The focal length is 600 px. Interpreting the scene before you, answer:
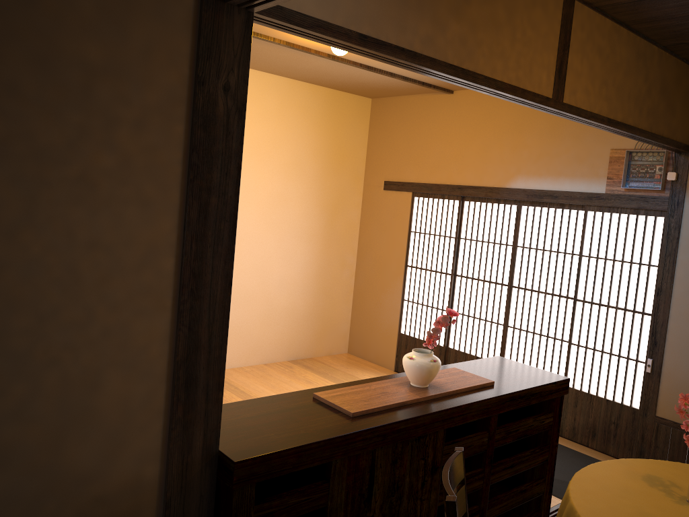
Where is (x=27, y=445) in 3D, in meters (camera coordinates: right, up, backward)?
(-0.88, -0.57, -1.65)

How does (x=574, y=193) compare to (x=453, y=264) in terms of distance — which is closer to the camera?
(x=574, y=193)

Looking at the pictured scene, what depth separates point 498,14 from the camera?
277 centimetres

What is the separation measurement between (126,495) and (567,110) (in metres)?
2.79

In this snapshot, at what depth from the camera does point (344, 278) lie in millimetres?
7088

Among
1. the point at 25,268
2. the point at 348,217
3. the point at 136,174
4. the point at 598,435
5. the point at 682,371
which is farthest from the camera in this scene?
the point at 348,217

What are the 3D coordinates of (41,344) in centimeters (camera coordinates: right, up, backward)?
(-84, -28, -165)

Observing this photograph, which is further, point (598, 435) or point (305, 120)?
point (305, 120)

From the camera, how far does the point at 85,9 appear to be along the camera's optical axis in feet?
5.32

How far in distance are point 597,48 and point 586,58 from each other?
0.46ft

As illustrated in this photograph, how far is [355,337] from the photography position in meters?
7.16

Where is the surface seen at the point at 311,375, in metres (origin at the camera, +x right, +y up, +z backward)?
(-0.35, -1.40, -6.22)

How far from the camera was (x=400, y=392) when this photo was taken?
278 centimetres

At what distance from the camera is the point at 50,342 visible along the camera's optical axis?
1663 millimetres

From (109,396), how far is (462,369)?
2098 millimetres

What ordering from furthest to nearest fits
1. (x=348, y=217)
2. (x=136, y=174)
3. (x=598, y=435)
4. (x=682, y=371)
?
(x=348, y=217)
(x=598, y=435)
(x=682, y=371)
(x=136, y=174)

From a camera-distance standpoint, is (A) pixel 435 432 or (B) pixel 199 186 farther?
(A) pixel 435 432

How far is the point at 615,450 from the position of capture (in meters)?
4.80

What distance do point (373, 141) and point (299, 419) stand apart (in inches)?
197

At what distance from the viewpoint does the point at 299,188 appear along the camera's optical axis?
6.51 metres

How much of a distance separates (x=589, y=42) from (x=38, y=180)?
294cm

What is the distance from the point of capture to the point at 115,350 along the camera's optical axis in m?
1.78

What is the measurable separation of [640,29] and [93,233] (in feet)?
11.1
